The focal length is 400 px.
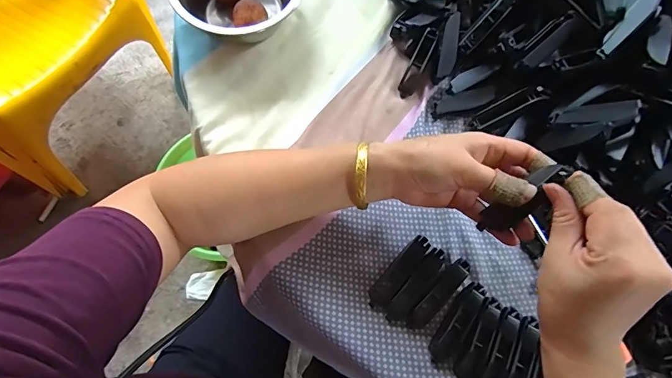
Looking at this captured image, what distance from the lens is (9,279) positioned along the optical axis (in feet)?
0.751

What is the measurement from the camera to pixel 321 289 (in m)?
0.351

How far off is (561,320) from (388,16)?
13.68 inches

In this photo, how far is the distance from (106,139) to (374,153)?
1.207 meters

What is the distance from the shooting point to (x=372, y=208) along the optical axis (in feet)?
1.246

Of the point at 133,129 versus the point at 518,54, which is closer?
the point at 518,54

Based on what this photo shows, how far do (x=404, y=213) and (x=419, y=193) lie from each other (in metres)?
0.072

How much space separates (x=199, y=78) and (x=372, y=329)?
1.002 ft

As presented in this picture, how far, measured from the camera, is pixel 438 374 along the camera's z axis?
0.335 meters

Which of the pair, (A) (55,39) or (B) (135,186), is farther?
(A) (55,39)

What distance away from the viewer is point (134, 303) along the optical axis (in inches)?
11.23

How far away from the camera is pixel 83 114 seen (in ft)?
4.312

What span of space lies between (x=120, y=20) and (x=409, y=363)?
3.281ft

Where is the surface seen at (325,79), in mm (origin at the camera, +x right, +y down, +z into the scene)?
(-12, -119, 433)

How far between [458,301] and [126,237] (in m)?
0.276

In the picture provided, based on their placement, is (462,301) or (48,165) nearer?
(462,301)

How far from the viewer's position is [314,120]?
40.3cm

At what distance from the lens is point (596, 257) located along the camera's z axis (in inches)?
9.42

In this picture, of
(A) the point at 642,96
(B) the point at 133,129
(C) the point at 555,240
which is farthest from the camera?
(B) the point at 133,129

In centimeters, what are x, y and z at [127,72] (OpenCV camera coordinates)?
(-72.8, -40.8, 138.3)

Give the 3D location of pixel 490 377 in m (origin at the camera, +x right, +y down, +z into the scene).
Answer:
(0.128, 0.155, 0.330)

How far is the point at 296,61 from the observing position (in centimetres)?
43.5

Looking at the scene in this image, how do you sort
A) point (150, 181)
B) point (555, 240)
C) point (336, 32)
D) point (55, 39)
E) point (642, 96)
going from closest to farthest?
point (555, 240)
point (150, 181)
point (642, 96)
point (336, 32)
point (55, 39)
